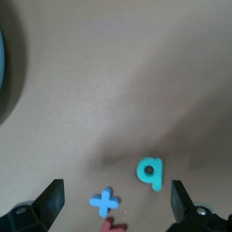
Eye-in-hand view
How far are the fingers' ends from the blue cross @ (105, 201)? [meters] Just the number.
0.042

